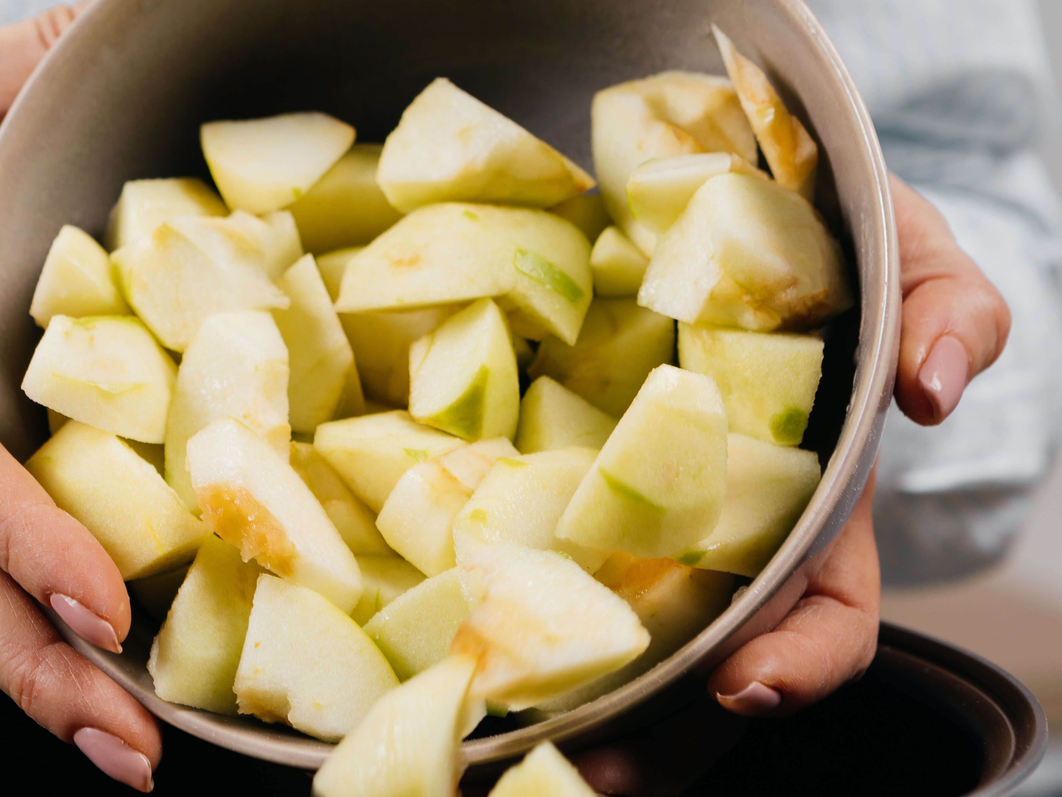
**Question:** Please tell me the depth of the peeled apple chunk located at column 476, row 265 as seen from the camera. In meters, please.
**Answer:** 0.341

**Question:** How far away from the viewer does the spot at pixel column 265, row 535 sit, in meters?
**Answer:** 0.311

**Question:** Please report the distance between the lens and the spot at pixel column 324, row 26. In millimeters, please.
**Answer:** 376

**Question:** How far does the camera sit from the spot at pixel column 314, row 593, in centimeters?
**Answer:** 31.7

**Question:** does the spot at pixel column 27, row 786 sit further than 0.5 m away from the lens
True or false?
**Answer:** False

